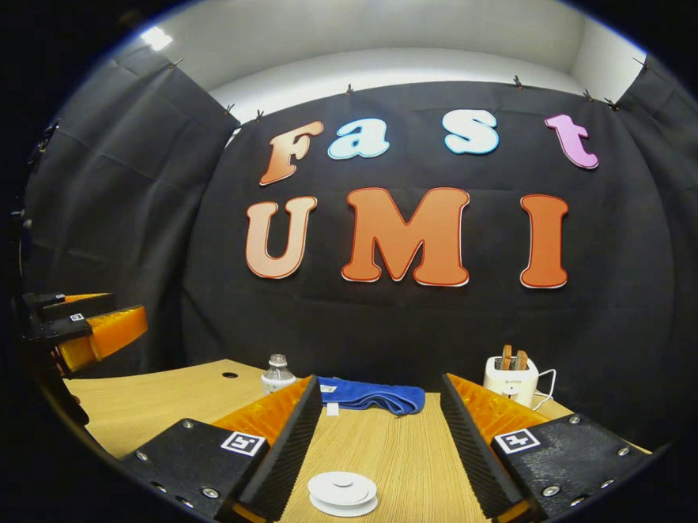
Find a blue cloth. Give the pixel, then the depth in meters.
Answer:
(371, 396), 0.550 meters

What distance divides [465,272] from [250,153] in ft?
3.539

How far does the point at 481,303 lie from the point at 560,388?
16.19 inches

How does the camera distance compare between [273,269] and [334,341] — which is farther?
[273,269]

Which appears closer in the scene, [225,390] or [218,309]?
[225,390]

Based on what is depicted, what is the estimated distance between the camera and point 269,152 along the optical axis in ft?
3.214

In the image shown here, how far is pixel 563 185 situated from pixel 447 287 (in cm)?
52.0

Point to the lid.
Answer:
(341, 492)

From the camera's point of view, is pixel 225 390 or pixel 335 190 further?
pixel 335 190

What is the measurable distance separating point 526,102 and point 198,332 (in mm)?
1746

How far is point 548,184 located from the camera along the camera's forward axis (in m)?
0.536

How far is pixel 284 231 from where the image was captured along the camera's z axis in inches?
32.46

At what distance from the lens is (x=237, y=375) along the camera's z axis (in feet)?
2.302

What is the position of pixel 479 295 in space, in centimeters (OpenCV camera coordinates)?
(33.5, 10.1, 58.3)

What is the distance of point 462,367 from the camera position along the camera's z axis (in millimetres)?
586

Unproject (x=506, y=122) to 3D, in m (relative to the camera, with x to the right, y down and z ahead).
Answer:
(0.533, -0.569, 0.628)

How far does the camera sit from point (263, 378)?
419mm

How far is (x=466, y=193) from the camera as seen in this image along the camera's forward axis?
0.631 m

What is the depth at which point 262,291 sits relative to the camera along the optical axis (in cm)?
81.8
